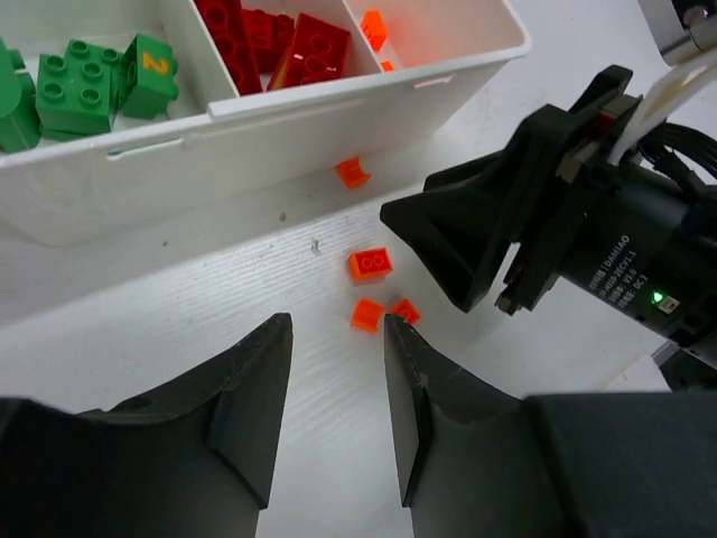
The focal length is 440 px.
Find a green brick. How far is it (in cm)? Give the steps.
Pixel: (73, 101)
Opposite edges: (72, 131), (79, 60)
Apparent size = √((79 - 72)² + (131 - 60)²) = 71 px
Actual size ≈ 3.6 cm
Depth = focal length · actual size / apparent size = 440 · 3.6 / 71 = 22.3 cm
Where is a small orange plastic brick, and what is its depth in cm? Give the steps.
Pixel: (366, 313)
Opposite edges: (363, 329), (372, 302)
Apparent size = √((372 - 363)² + (329 - 302)²) = 28 px
Actual size ≈ 1.8 cm
Depth = focal length · actual size / apparent size = 440 · 1.8 / 28 = 28.3 cm
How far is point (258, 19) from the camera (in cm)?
27.7
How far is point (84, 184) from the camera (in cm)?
17.7
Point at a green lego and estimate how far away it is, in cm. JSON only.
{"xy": [150, 62], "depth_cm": 23.3}
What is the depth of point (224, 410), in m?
0.076
